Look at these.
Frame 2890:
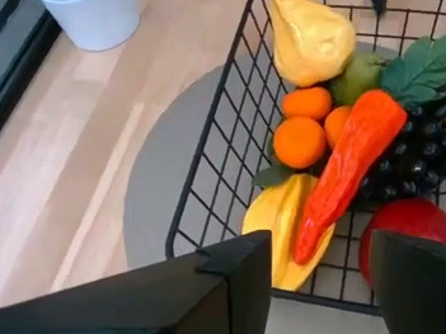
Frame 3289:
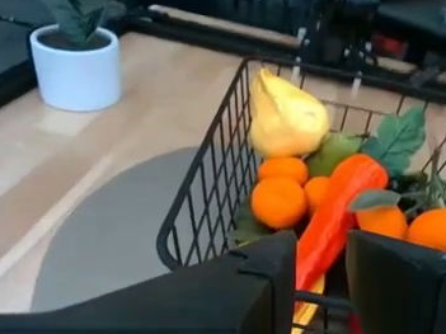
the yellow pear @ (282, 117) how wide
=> 0.070 m.
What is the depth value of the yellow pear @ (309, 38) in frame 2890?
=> 0.346 m.
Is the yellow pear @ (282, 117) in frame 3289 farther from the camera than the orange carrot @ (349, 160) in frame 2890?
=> Yep.
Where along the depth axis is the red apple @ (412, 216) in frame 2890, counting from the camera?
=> 0.291 m.
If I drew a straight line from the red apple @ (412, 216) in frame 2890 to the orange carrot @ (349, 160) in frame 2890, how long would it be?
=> 0.060 m.
